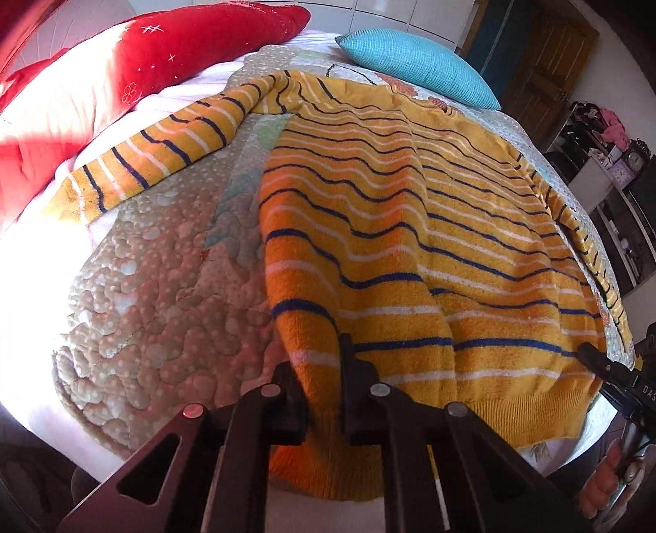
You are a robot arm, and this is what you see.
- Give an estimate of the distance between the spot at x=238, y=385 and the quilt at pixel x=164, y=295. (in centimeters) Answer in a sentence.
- Going straight from the spot at x=238, y=385 to the quilt at pixel x=164, y=295 covers 7.4 cm.
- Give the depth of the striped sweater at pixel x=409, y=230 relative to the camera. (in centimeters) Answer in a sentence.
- From the lens, the striped sweater at pixel x=409, y=230 is about 16.5 cm away.
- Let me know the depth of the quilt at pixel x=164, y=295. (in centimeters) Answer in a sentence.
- The picture puts the quilt at pixel x=164, y=295 at a depth of 13.7 cm.
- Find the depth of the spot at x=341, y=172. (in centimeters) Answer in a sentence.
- From the viewpoint of this photo, the spot at x=341, y=172 is 20.1 cm away.
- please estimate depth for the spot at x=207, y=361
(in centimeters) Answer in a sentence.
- The distance from the camera to the spot at x=207, y=361 comes out to 12.4 cm.
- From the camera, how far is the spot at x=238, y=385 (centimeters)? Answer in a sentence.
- The spot at x=238, y=385 sits 12.1 cm from the camera.
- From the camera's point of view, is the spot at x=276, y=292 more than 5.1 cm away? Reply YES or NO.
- YES
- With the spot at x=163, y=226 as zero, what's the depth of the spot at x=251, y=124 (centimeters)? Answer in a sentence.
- How much farther the spot at x=251, y=124 is than the spot at x=163, y=226 from the camera: 8.3 cm.
